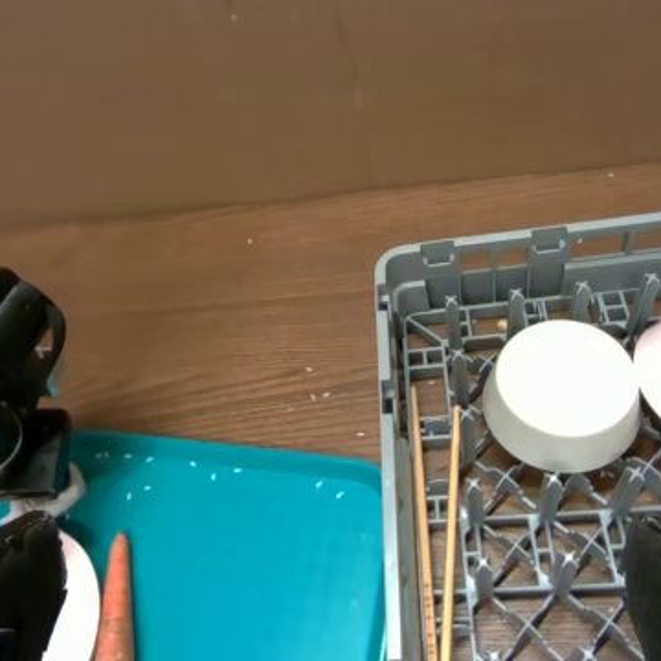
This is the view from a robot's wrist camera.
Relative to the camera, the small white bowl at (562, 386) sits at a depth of 0.427 meters.
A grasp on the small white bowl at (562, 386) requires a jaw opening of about 0.108 meters.
